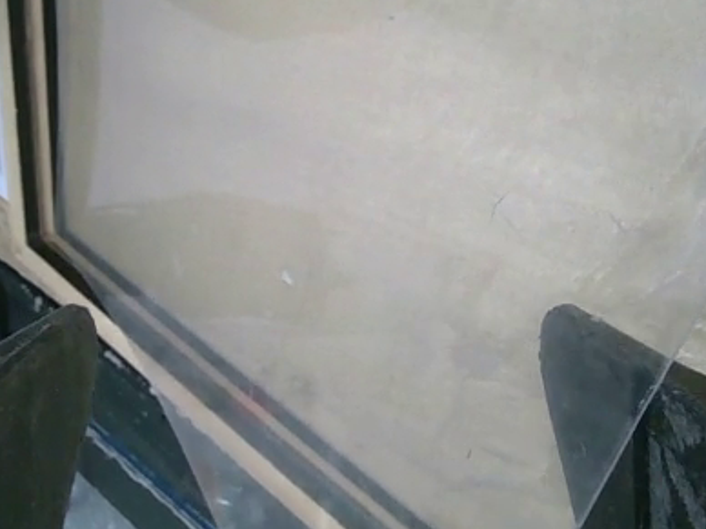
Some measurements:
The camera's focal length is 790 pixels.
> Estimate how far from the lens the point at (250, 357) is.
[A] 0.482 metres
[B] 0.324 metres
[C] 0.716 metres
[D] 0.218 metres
[B] 0.324 metres
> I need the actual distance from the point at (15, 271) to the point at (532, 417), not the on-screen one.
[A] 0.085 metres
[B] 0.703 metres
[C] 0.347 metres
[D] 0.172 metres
[C] 0.347 metres
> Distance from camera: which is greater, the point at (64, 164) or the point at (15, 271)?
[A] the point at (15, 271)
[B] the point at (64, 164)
[A] the point at (15, 271)
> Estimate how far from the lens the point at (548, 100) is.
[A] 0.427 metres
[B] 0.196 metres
[B] 0.196 metres
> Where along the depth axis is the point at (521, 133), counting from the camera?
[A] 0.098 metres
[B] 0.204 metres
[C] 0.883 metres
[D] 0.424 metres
[B] 0.204 metres
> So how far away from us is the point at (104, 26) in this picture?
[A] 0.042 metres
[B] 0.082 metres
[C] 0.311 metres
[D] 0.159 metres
[C] 0.311 metres
